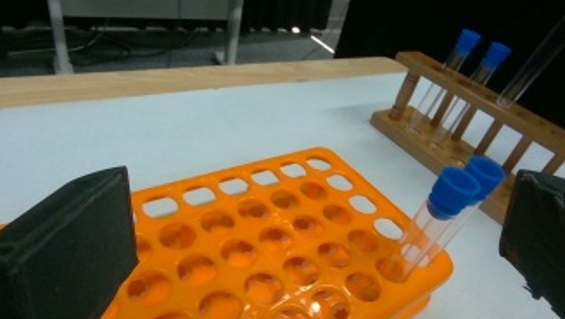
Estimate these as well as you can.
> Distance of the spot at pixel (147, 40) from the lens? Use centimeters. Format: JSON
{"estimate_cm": 200.0}
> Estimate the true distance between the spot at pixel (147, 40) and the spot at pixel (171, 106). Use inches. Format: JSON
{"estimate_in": 72.0}
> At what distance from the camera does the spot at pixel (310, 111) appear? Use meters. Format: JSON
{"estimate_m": 0.425}
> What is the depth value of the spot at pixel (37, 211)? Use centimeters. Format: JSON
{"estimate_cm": 6.5}
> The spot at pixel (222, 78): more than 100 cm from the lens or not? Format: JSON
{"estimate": false}
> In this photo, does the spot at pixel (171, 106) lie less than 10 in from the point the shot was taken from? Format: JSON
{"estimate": false}
